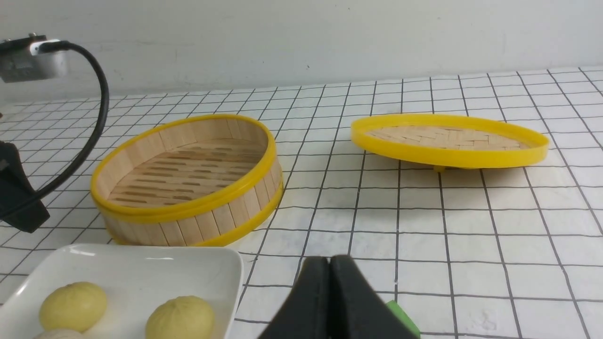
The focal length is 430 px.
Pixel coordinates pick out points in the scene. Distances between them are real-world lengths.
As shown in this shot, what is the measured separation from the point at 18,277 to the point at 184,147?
24.8 cm

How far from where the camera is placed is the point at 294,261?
17.39 inches

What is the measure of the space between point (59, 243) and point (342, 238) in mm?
355

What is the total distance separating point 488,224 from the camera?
0.441 meters

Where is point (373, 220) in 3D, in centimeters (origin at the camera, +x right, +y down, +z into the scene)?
(6.9, 4.8, 47.4)

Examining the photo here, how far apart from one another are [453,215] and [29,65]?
411mm

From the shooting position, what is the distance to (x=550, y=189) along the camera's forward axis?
1.542ft

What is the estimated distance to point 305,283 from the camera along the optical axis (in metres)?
0.098

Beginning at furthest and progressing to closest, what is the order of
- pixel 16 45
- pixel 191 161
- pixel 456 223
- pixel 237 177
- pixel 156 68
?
pixel 156 68 → pixel 191 161 → pixel 237 177 → pixel 456 223 → pixel 16 45

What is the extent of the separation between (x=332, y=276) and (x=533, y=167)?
18.92 inches

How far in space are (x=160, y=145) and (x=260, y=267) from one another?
246 millimetres

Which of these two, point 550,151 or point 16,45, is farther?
point 550,151

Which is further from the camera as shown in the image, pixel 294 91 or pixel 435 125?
pixel 294 91

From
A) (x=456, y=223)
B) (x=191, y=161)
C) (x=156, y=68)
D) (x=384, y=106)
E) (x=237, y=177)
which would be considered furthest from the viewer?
(x=156, y=68)

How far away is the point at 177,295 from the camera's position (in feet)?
1.356

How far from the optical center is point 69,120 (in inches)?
34.36

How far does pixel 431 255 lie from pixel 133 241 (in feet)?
1.043

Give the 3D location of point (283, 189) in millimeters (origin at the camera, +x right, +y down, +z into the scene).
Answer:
(-35, 16, 550)

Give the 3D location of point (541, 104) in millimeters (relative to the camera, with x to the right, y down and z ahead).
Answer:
(336, -106, 625)

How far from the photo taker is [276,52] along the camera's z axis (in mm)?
806

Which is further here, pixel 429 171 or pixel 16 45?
pixel 429 171

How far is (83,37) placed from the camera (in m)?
0.874

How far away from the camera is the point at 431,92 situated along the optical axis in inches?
28.24
